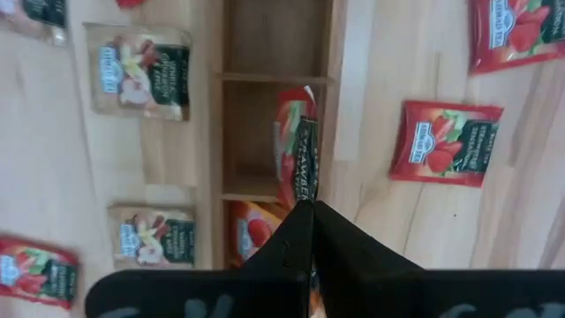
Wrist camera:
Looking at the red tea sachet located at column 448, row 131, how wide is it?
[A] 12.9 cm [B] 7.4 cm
[B]
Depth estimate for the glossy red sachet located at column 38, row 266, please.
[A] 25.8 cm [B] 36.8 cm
[A]
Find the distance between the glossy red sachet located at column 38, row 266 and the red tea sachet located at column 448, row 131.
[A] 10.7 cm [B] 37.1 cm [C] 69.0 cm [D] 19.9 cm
[B]
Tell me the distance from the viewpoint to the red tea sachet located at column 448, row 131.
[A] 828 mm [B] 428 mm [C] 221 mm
[C]
